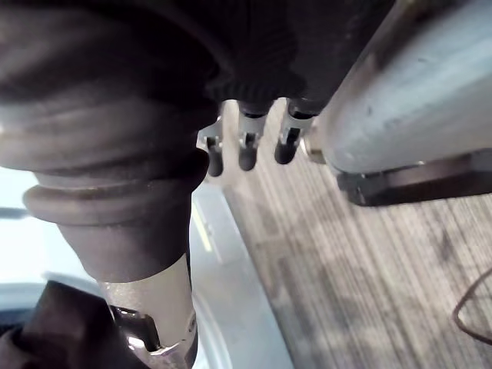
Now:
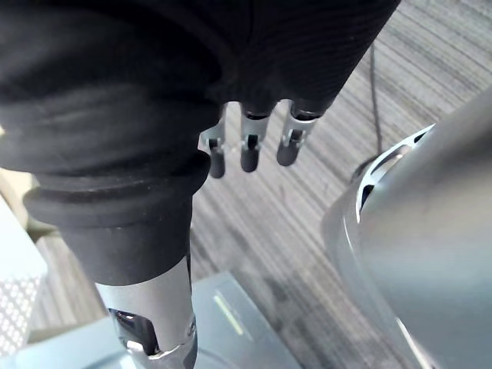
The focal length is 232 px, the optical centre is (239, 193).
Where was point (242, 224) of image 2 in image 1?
hidden
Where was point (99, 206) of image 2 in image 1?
on the gripper
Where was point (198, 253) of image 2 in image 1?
hidden
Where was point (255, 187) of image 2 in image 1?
hidden
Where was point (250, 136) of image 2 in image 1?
on the gripper
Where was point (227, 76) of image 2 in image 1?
on the gripper
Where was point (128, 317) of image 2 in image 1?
on the gripper
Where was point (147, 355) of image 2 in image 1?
on the gripper
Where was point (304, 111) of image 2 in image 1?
on the gripper
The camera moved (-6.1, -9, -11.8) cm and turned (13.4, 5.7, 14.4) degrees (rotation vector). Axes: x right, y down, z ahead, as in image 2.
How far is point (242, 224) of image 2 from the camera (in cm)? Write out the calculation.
Match in image 1: hidden, so can't triangulate
Depth by eye ≈ 67.1 cm
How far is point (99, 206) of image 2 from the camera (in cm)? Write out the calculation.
Match in image 1: it moves with the camera, so can't triangulate
Depth by eye ≈ 5.1 cm
